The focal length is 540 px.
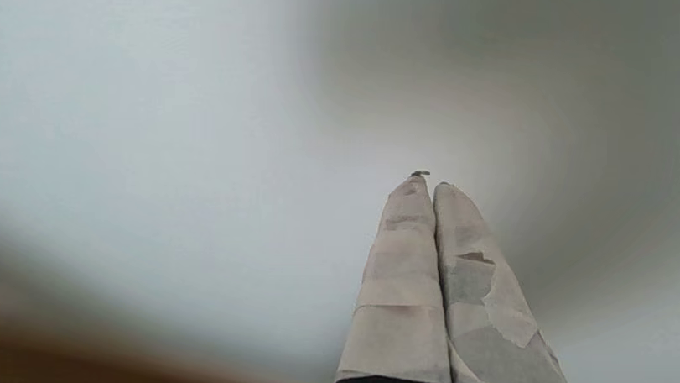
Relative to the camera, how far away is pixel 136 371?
88.3 centimetres

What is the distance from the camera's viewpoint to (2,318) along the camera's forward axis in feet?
2.988

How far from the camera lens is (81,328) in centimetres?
90.6

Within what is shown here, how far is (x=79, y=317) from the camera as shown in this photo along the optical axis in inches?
36.08

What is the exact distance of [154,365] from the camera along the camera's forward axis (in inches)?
35.06

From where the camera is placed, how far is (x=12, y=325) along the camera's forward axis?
0.907 meters
